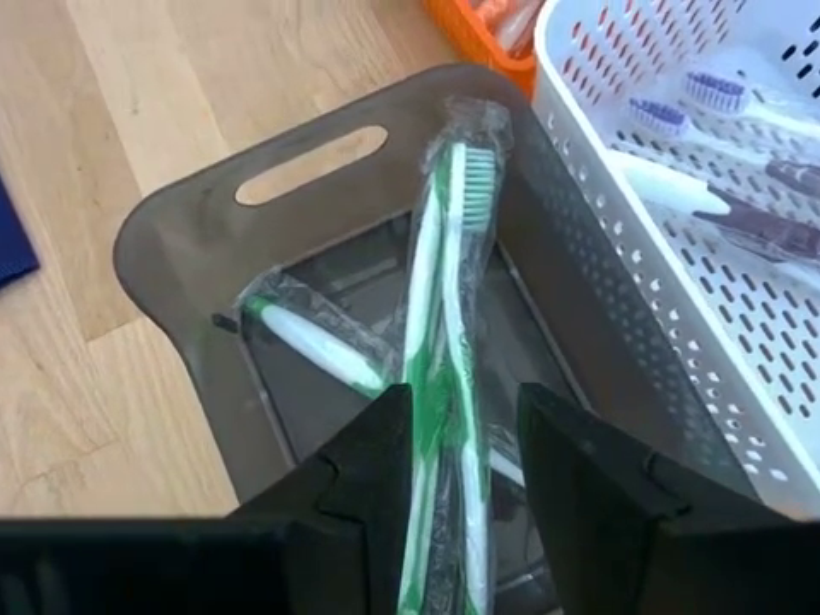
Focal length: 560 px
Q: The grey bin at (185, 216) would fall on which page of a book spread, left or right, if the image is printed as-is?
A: Left.
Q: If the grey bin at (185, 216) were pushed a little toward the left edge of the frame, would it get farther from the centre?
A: Yes.
